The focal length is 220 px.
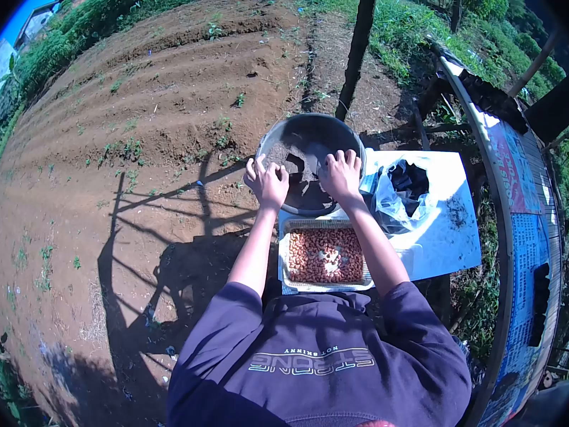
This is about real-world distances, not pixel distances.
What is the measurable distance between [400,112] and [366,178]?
122.7cm

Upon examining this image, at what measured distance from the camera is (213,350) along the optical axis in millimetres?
237

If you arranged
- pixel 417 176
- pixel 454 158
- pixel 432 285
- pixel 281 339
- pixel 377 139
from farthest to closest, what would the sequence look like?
pixel 377 139 → pixel 432 285 → pixel 454 158 → pixel 417 176 → pixel 281 339

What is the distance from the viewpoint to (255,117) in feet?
4.882

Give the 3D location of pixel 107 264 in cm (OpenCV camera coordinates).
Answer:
(-129.5, 36.5, 118.0)

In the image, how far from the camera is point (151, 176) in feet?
4.975

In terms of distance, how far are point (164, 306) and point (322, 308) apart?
47.99 inches

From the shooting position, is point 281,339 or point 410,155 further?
point 410,155

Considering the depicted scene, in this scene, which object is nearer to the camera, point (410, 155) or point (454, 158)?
point (410, 155)

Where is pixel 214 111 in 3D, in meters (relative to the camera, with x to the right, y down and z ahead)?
(-0.542, -0.803, 1.522)

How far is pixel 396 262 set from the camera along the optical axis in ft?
1.218

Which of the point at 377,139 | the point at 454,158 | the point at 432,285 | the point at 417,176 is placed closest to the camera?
the point at 417,176

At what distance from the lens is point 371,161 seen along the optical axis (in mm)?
710

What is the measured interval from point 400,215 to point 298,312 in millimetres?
382

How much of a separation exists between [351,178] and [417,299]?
288 mm

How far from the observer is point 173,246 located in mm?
1225

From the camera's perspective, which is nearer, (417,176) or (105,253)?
(417,176)

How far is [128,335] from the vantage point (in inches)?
42.77

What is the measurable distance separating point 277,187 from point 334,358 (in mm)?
390

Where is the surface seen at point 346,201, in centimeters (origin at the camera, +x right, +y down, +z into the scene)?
(12.9, -2.6, 44.8)

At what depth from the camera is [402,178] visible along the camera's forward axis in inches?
24.26

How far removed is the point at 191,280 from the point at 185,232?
29.6 cm

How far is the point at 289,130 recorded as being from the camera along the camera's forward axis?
2.091 ft
